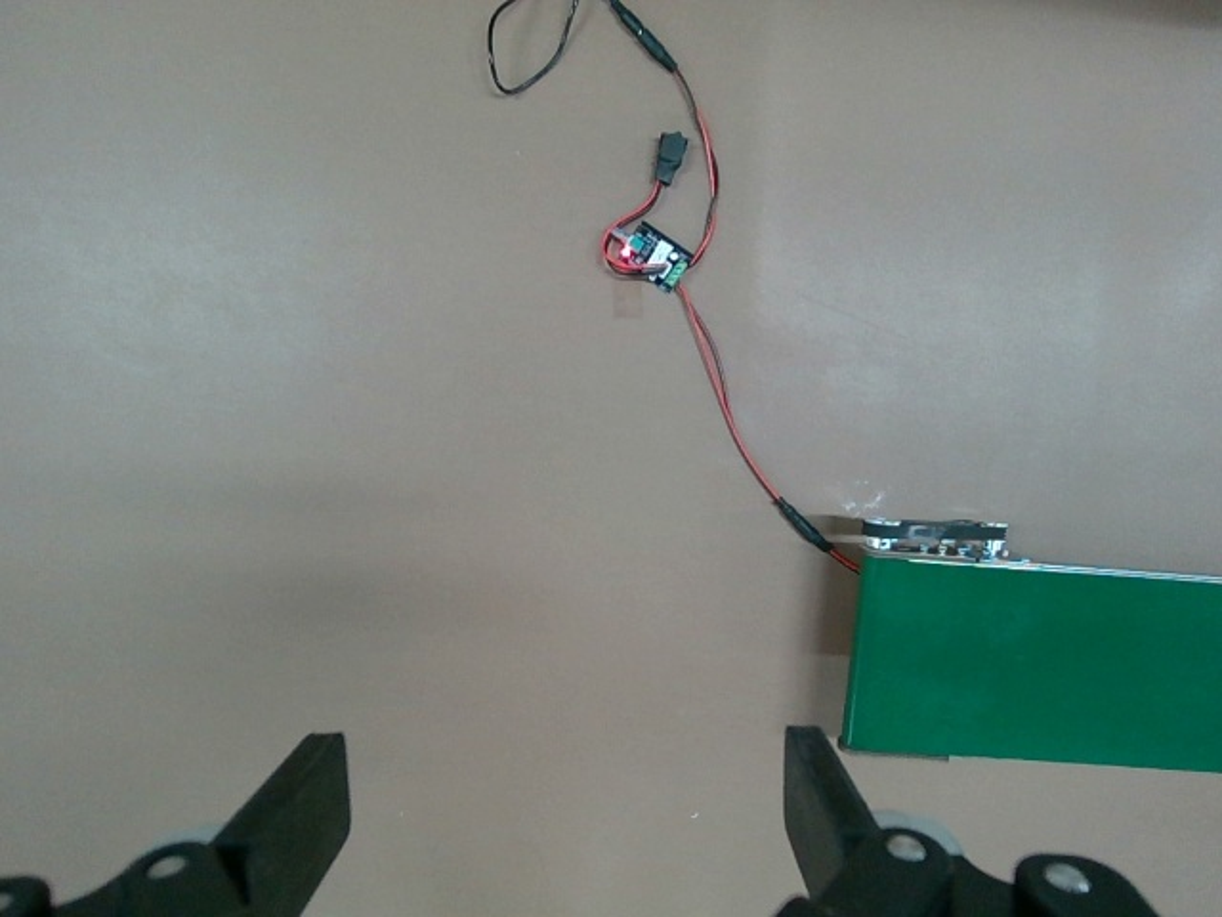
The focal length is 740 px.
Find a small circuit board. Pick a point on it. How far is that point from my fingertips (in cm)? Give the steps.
Where the fingertips would meet: at (570, 746), depth ≈ 16.4 cm
Small circuit board: at (652, 249), depth ≈ 57.2 cm
Forward = object depth - fingertip depth = 57.2 - 16.4 = 40.8 cm
Right of the fingertips ≈ 3.7 cm
Down from the fingertips ≈ -23.0 cm
Straight-line distance = √(forward² + right² + down²) = √(40.8² + 3.7² + (-23.0)²) = 47.0 cm
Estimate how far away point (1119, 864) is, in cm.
64.4
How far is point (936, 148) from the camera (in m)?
0.578
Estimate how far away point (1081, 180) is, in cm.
58.3
